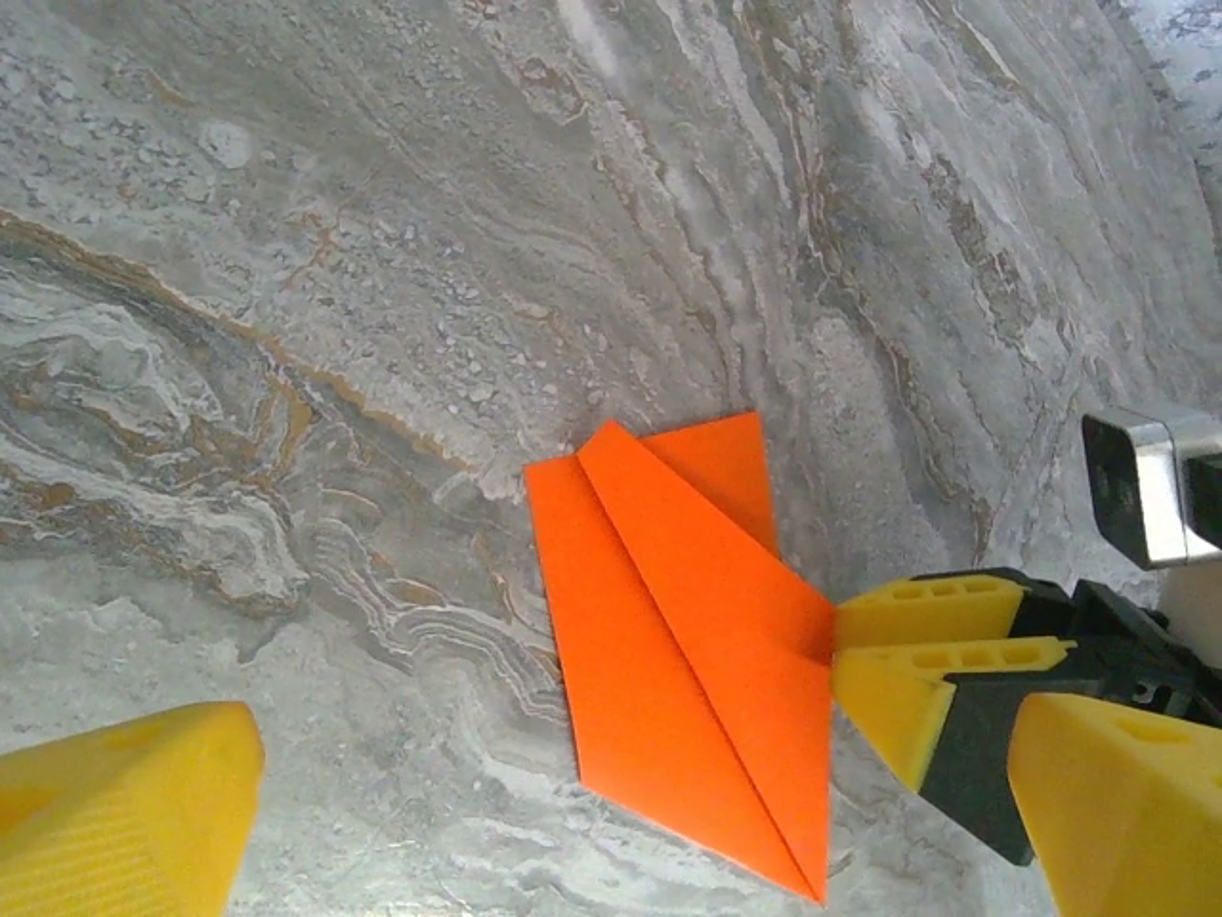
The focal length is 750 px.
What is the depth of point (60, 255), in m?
0.149
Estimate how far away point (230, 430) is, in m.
0.168
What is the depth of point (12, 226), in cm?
14.4
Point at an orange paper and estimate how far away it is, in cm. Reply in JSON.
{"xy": [694, 640], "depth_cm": 24.6}
